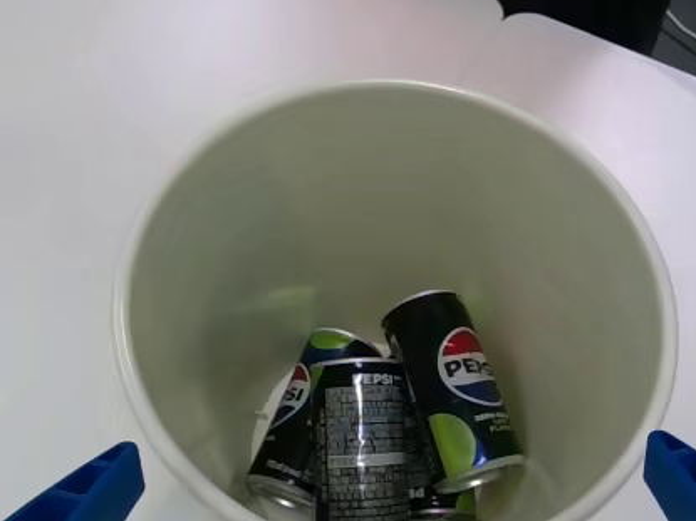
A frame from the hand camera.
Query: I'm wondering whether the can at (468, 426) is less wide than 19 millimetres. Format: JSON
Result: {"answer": false}
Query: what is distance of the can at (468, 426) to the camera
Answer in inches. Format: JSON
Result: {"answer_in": 13.1}
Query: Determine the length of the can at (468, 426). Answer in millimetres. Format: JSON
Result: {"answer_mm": 109}
